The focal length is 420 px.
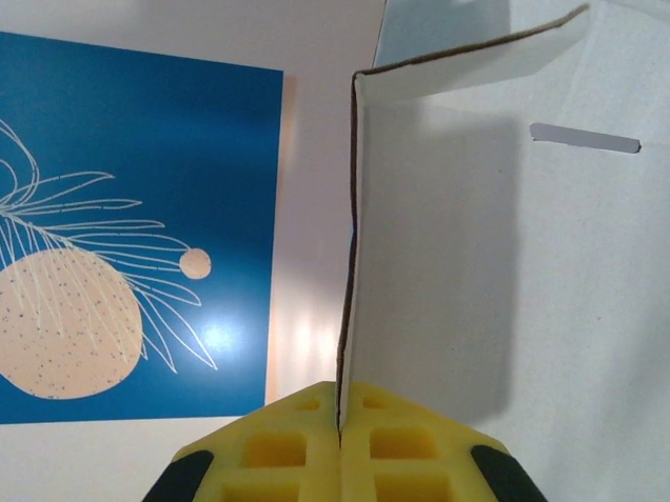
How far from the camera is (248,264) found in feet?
1.612

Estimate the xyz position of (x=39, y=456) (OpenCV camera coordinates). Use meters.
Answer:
(-0.338, 0.235, 0.470)

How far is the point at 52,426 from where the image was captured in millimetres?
468

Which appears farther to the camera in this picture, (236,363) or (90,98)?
(236,363)

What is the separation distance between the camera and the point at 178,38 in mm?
445

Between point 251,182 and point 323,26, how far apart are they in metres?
0.198

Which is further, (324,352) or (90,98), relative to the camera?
(324,352)

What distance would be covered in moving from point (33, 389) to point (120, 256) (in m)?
0.179

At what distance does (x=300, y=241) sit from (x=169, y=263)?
0.153 m

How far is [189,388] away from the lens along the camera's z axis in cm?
49.5

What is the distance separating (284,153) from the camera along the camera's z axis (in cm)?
48.3

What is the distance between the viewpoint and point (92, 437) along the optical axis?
1.571 feet

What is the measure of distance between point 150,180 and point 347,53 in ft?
0.881

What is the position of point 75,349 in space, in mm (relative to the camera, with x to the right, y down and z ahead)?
(-293, 112, 463)

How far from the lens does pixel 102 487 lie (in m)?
0.489

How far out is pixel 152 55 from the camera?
44.1 centimetres
